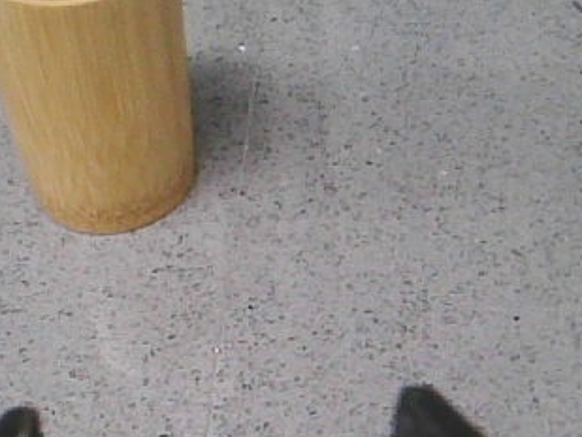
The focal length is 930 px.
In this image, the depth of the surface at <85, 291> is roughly 15.3 inches.
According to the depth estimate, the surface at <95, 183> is 14.8 inches from the camera.
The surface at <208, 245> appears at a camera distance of 15.9 inches.
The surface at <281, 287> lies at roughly 15.5 inches from the camera.
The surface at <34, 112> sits 13.3 inches from the camera.
